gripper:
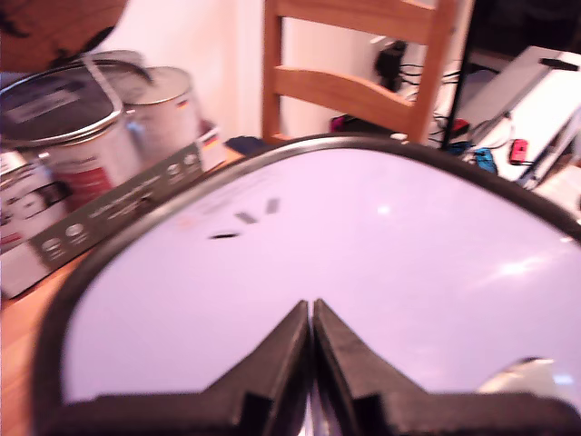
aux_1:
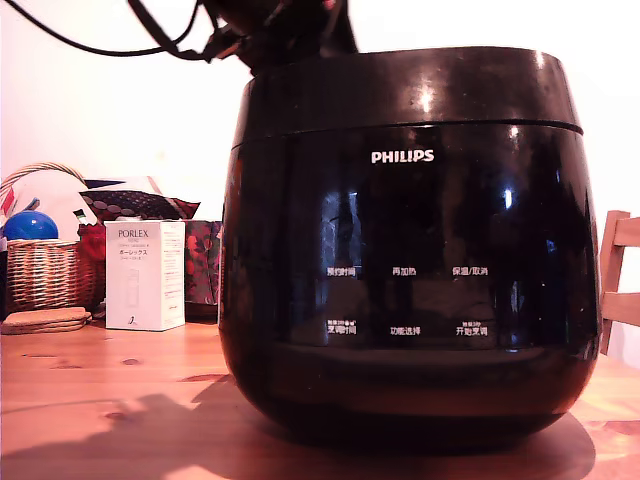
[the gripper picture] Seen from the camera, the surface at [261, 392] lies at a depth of 0.079m.
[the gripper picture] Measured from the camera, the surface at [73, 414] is 0.056m away.
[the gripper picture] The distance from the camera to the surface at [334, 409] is 0.093m.
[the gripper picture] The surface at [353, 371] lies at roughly 0.086m from the camera.
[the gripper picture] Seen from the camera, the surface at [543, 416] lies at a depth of 0.052m.
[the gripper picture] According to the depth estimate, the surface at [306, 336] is 0.113m from the camera.
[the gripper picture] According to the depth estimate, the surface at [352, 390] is 0.079m from the camera.
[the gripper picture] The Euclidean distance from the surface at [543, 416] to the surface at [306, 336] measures 0.067m.
